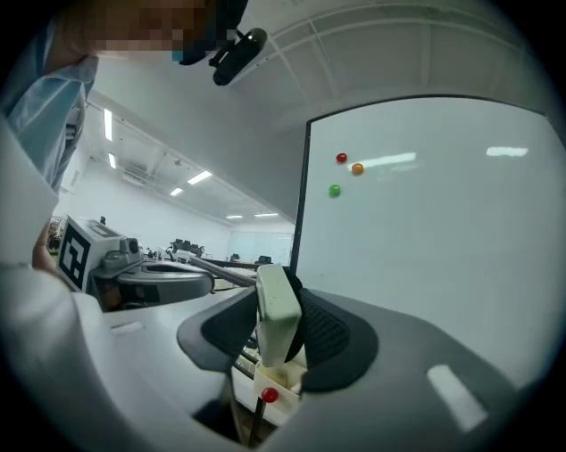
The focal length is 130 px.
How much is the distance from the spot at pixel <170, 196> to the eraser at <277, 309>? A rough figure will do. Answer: 5.7 metres
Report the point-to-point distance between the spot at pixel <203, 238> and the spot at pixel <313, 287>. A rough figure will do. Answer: 5.6 metres
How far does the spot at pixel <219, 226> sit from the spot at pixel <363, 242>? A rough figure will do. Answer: 5.8 metres
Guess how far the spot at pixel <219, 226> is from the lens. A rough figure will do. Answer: 5.3 metres
